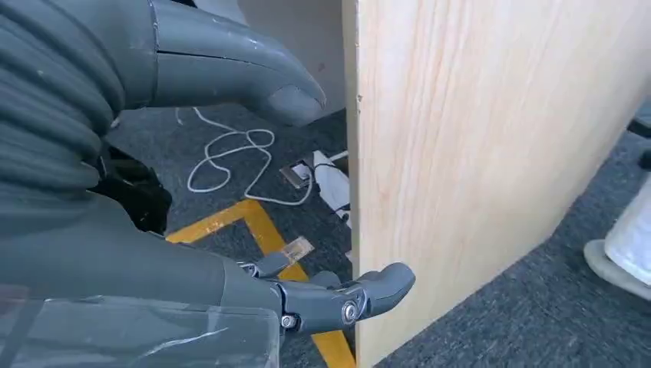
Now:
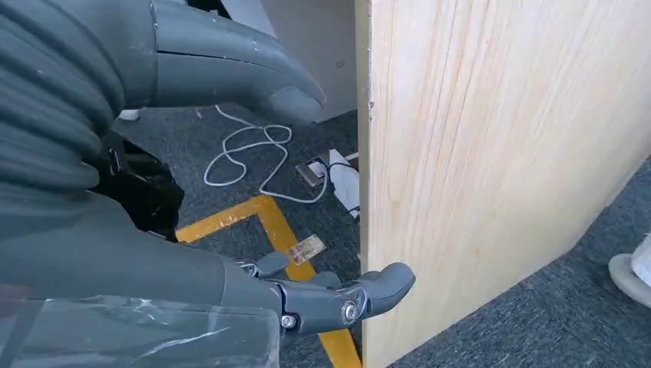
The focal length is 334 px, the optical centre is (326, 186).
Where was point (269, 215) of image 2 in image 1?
[255, 218]
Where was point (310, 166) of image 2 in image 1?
[294, 169]
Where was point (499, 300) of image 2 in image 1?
[484, 290]
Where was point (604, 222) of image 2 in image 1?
[578, 211]
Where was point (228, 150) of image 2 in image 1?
[211, 156]
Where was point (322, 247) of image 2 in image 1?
[310, 248]
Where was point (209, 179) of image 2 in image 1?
[192, 185]
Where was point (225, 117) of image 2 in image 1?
[207, 123]
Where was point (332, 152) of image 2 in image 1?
[316, 153]
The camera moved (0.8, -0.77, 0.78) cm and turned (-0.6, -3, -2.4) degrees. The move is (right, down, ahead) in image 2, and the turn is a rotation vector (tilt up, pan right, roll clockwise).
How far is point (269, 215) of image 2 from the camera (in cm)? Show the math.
Match in image 1: (255, 218)
Lens distortion: small
Corrected for the turn = (255, 218) rotated by (0.6, 3, 2.4) degrees = (272, 212)
Disparity in x = 272 - 269 = 3 px, too small to triangulate
Depth by eye: about 101.7 cm
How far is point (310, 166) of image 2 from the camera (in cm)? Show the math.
Match in image 1: (294, 169)
Lens distortion: small
Corrected for the turn = (294, 169) rotated by (0.6, 3, 2.4) degrees = (312, 165)
Disparity in x = 312 - 310 = 2 px, too small to triangulate
Depth by eye: about 115.1 cm
